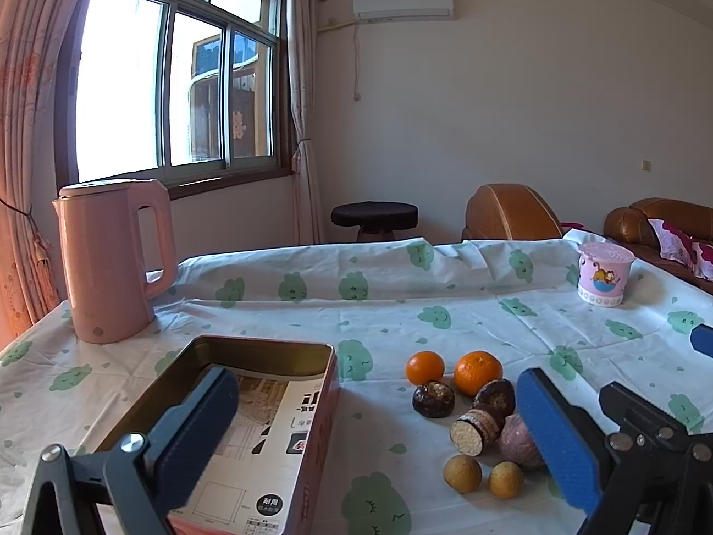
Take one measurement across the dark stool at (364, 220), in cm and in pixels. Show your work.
True span ≈ 55.4 cm
Opposite edges: (333, 222), (417, 219)
Apparent span = √((417 − 333)² + (222 − 219)²) = 84 px
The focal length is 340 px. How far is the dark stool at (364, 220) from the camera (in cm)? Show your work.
Depth = focal length × true span ÷ apparent span = 340 × 55.4 ÷ 84 = 224.2 cm
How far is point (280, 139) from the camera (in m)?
2.23
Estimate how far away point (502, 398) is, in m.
0.25
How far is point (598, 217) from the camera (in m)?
2.31
